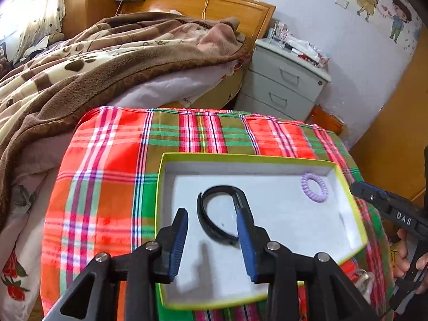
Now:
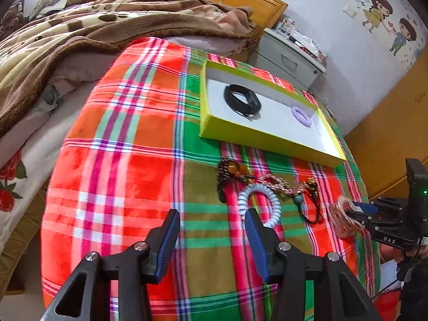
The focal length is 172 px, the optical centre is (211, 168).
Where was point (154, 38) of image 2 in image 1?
[105, 109]
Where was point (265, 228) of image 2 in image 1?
on the gripper
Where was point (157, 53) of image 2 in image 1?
[106, 139]
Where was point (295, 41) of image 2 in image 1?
[292, 49]
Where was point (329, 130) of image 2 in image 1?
[350, 198]
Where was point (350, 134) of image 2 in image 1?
[363, 137]
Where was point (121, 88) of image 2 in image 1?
[66, 230]
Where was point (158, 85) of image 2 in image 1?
[105, 215]
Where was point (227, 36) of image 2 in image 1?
[211, 63]
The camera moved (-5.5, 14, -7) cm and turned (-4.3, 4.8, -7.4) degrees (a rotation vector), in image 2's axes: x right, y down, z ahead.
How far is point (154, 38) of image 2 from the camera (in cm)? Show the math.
Match in image 1: (105, 109)
Lens distortion: too large to triangulate
Depth by eye ≈ 27.1 cm
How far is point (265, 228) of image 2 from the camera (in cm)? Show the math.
Match in image 1: it moves with the camera, so can't triangulate
Depth by eye ≈ 9.3 cm
